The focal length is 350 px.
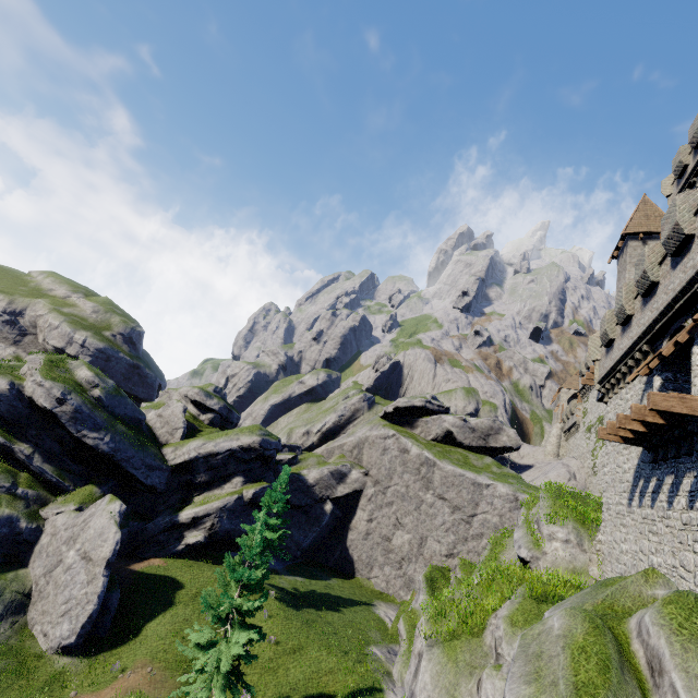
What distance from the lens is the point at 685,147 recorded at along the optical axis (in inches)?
992

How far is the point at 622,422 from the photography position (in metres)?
12.9

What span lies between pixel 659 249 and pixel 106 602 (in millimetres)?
38851

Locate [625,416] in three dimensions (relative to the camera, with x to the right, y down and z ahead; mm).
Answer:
(10224, 2480, 12906)

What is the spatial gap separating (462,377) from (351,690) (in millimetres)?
57581

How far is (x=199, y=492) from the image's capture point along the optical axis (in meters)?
35.9

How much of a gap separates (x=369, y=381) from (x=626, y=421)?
59115 millimetres

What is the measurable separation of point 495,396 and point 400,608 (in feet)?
146

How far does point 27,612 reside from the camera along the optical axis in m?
23.8

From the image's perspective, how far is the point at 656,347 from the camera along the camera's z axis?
15.4 metres

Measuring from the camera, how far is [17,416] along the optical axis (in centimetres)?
3014

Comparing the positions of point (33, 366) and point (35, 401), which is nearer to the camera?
point (35, 401)

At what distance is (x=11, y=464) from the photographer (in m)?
29.5

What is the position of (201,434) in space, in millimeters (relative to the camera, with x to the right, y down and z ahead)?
(-17176, 9950, 40562)

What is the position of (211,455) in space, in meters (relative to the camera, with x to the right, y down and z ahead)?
(-14.23, 10.97, 36.00)

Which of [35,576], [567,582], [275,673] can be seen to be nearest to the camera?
[567,582]

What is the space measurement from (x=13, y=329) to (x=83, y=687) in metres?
50.0

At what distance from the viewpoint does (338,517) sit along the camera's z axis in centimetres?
4500

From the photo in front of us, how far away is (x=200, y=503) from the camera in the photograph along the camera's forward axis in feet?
113

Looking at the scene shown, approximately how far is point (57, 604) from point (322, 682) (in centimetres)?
1851

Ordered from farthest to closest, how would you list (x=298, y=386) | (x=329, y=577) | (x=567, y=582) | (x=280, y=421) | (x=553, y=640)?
(x=298, y=386), (x=280, y=421), (x=329, y=577), (x=567, y=582), (x=553, y=640)

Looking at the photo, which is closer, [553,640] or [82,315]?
[553,640]

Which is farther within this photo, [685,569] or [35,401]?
[35,401]
